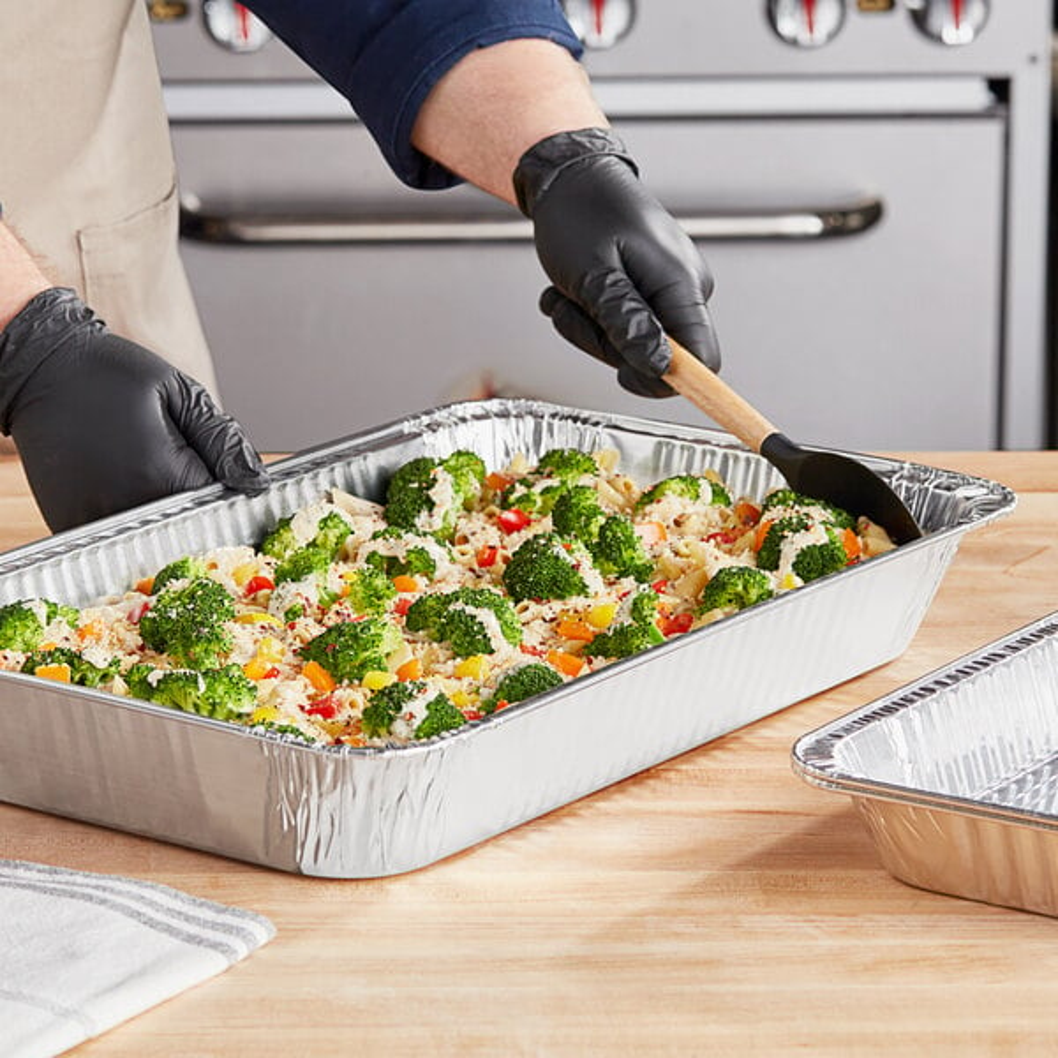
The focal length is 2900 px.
> The length of the black silicone spoon head is what?
about 10 cm
> The oven door handle seen at x=508, y=230 — how long is it?
about 63 cm
> i wonder if the black nitrile glove seen at x=612, y=260 is wider than 7 cm
yes
> Can u tell how long the broccoli floret seen at x=196, y=690 is
about 7 cm
